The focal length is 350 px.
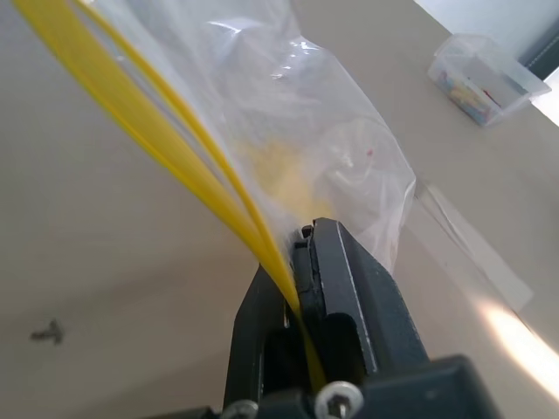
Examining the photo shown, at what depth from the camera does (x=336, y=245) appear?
72 mm

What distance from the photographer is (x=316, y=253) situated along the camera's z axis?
71 millimetres

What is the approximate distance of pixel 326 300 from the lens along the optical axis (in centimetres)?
6.1

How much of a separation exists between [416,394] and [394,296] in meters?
0.021

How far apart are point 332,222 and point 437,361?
1.48 inches

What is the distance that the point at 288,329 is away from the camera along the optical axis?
0.064 m

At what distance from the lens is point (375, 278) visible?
2.59 inches

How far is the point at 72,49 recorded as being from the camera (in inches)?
3.44

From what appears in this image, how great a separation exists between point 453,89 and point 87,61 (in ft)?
1.329

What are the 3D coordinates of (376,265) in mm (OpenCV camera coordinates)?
(21, 11, 70)

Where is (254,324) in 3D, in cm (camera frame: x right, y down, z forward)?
(-0.4, 2.2, 6.5)

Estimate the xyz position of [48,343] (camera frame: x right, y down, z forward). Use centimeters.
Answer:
(-6.6, 3.9, 9.9)

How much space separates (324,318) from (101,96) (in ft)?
0.269

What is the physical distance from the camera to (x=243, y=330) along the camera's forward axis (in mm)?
66

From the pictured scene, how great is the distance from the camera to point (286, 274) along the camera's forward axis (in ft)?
0.237

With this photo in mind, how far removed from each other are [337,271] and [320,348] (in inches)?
0.58

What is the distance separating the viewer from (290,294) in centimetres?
6.9
